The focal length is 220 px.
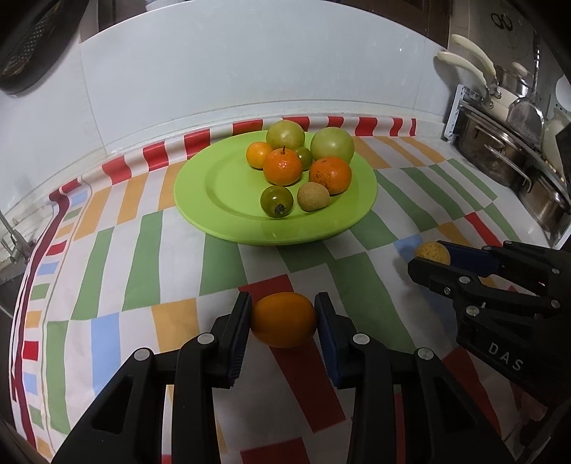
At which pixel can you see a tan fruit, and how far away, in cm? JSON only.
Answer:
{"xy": [313, 196], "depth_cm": 18.4}

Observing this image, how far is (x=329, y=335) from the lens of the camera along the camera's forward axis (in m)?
0.081

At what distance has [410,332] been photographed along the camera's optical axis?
0.413 feet

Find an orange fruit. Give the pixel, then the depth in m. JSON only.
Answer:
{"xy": [283, 323], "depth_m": 0.100}

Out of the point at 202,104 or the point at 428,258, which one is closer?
the point at 428,258

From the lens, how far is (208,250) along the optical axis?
175mm

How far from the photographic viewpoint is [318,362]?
0.118 metres

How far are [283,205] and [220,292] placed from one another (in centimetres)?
8.6

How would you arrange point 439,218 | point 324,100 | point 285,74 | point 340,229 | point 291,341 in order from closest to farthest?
point 291,341
point 340,229
point 439,218
point 285,74
point 324,100

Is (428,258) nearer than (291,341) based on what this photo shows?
No

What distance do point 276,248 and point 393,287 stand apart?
0.321ft

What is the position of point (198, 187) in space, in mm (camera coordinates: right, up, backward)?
(-87, 57, -211)

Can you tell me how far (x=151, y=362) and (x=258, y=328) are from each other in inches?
2.17

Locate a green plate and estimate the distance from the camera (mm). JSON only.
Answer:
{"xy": [221, 185], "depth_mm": 225}

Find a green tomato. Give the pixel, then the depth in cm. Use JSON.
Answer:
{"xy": [276, 201], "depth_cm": 17.8}

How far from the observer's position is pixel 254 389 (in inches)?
4.21

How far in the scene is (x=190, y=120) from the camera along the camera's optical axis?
260 mm

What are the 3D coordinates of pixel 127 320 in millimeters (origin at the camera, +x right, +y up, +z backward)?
(-118, -60, -129)

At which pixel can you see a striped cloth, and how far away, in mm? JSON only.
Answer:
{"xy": [150, 257], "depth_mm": 168}

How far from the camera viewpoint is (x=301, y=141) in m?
0.242

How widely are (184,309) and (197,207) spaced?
0.094m

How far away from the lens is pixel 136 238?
0.600 ft

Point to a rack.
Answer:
(454, 113)
